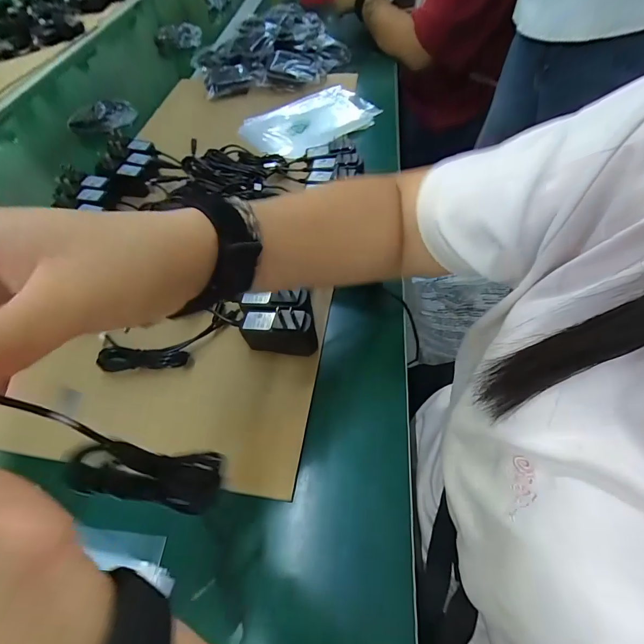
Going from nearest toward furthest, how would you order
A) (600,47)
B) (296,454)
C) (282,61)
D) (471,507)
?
(471,507) → (296,454) → (600,47) → (282,61)

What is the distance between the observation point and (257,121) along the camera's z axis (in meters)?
0.65

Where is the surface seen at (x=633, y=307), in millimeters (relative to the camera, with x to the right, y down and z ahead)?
(136, -6, 157)

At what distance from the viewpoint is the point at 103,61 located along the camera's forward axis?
1.21 metres

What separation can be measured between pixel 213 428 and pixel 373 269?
20.1cm

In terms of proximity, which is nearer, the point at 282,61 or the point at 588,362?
the point at 588,362

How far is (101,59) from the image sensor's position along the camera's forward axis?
1.20 meters

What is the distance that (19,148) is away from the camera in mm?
844

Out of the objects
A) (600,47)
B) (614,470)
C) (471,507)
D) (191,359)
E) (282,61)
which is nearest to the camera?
(614,470)

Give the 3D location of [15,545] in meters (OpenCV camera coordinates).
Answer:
(-0.081, 0.059, 0.095)

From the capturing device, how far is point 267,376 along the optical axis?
1.178 feet

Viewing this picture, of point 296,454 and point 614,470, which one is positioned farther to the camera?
point 296,454

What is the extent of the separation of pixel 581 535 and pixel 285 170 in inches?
19.93

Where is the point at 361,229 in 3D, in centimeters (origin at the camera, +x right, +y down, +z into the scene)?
(3.0, -7.1, 27.8)

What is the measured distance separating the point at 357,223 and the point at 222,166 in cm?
31.8

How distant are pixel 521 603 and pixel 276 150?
0.67 m

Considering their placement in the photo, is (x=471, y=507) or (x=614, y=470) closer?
(x=614, y=470)

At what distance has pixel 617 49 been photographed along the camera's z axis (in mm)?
427

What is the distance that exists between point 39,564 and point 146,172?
0.54 m

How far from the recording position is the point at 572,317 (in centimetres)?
18.3

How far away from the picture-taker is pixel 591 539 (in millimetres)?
155

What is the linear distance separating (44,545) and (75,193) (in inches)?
21.10

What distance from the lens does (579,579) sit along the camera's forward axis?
151 millimetres
